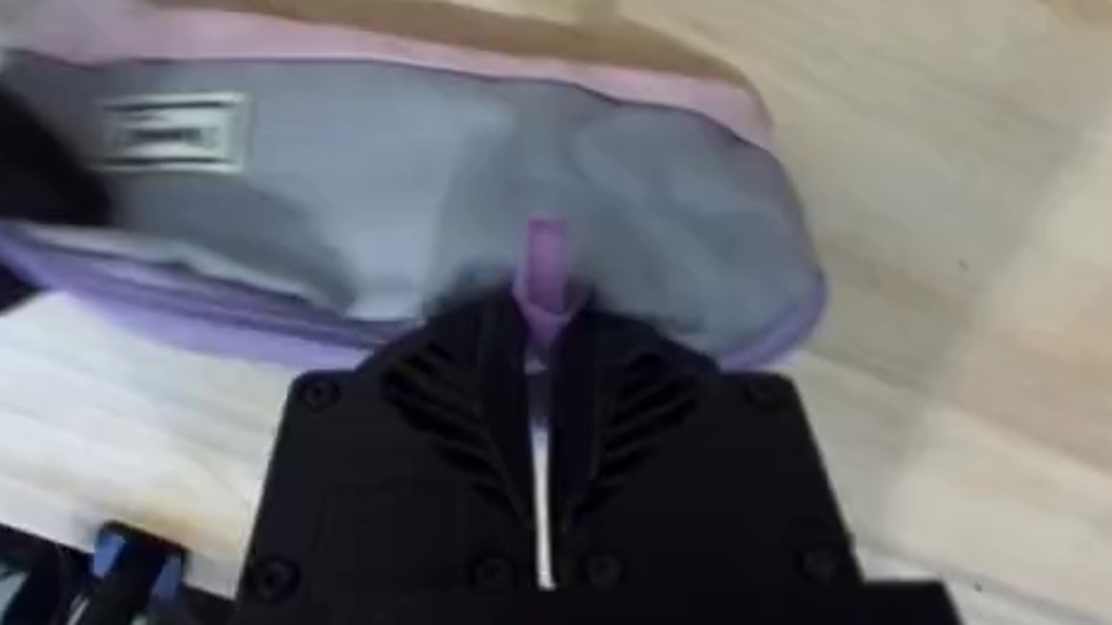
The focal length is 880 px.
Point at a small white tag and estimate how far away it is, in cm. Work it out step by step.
Pixel: (172, 131)
Opposite edges: (104, 132), (244, 132)
Apparent size = 244 - 104 = 140 px
Physical size ≈ 3.6 cm
Distance = focal length * physical size / apparent size = 880 * 3.6 / 140 = 22.6 cm
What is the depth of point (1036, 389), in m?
0.311
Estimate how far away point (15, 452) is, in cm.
43.2
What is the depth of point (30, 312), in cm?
36.5
